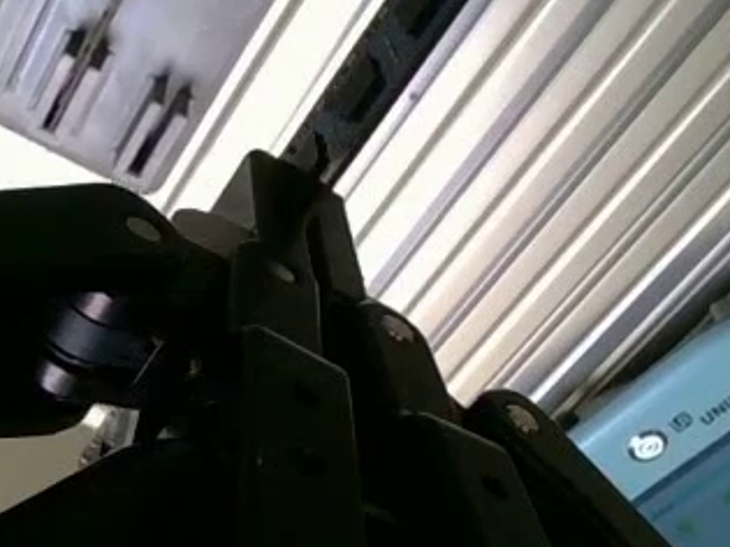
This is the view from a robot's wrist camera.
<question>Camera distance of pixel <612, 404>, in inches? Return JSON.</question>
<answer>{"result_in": 16.6}</answer>
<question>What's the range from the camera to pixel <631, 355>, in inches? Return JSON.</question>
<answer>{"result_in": 17.7}</answer>
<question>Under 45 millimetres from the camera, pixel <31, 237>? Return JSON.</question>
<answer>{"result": false}</answer>
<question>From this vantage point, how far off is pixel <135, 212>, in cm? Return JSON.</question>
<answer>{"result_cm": 11.0}</answer>
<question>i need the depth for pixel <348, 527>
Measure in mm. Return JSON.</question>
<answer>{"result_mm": 78}</answer>
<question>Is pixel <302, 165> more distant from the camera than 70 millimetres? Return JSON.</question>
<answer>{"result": true}</answer>
